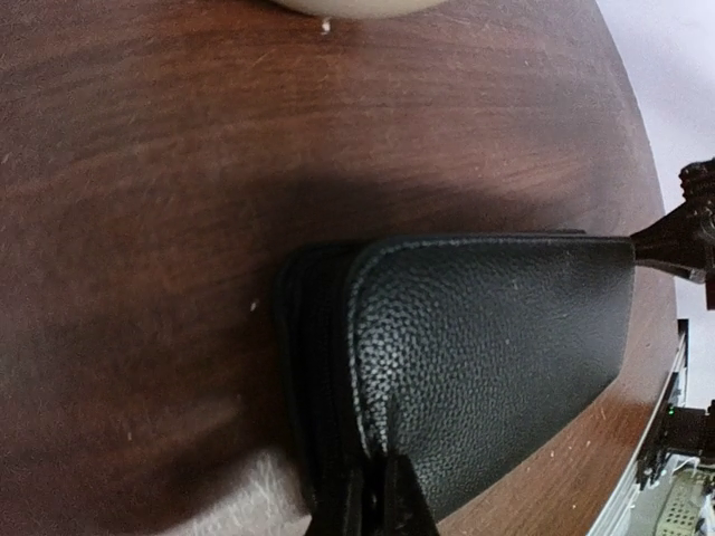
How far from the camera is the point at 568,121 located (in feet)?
0.796

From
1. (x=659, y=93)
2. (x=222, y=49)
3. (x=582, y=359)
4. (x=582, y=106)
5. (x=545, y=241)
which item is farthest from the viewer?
(x=659, y=93)

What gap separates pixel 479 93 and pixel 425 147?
0.062 m

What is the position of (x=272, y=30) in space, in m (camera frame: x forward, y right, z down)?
(0.116, -0.035, -0.093)

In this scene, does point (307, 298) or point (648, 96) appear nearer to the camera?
point (307, 298)

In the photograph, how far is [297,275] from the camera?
0.107m

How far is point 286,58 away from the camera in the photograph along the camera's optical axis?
0.120 m

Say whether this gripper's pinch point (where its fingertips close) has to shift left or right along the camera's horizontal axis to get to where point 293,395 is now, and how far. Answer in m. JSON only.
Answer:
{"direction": "left", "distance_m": 0.023}

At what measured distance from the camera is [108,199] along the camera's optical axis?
0.288ft

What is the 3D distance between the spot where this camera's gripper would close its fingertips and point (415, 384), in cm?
2.8

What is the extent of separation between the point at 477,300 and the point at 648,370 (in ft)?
1.269

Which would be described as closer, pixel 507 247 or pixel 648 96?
pixel 507 247

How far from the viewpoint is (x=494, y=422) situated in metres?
0.116

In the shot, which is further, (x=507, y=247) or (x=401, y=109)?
(x=401, y=109)

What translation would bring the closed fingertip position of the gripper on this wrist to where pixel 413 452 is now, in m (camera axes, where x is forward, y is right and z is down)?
(0.002, 0.012, -0.005)

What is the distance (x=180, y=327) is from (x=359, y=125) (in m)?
0.096

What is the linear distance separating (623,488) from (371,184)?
16.93 inches

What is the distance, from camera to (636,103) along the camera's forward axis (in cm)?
40.3

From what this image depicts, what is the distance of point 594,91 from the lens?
0.960 ft

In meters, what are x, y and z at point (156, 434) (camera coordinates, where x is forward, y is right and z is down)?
(0.092, -0.061, 0.045)

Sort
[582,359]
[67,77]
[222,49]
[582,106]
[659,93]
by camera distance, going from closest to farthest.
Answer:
1. [67,77]
2. [222,49]
3. [582,359]
4. [582,106]
5. [659,93]

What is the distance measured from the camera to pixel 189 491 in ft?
0.310

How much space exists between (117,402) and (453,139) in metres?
0.168

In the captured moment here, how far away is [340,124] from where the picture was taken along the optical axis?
0.430 feet

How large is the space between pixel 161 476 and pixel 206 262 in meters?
0.066

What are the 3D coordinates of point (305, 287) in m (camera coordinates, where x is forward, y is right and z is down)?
(0.102, -0.017, 0.002)

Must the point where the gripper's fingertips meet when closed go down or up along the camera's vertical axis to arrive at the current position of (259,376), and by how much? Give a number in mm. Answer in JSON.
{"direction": "up", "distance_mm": 23}
